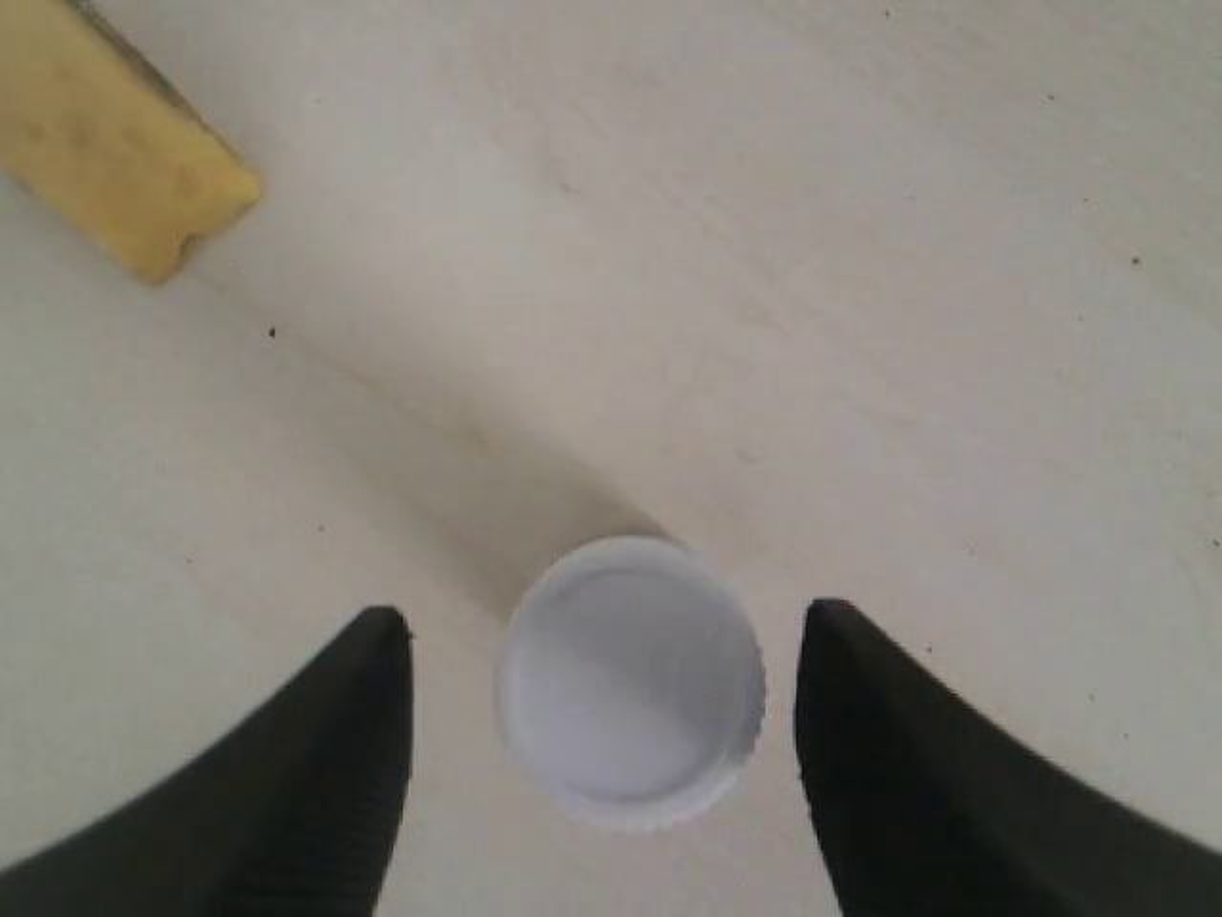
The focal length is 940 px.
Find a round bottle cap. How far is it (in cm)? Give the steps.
Position in the image: (631, 679)
Edge pixels: (534, 587), (731, 785)
Apparent span = √((731 - 534)² + (785 - 587)²) = 279 px
Actual span ≈ 3.5 cm
Distance = focal length × actual span / apparent span = 940 × 3.5 / 279 = 11.8 cm
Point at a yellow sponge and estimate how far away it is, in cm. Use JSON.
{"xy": [104, 142], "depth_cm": 19.2}
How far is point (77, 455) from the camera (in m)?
0.208
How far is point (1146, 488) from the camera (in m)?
0.192
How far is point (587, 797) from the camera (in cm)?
12.1
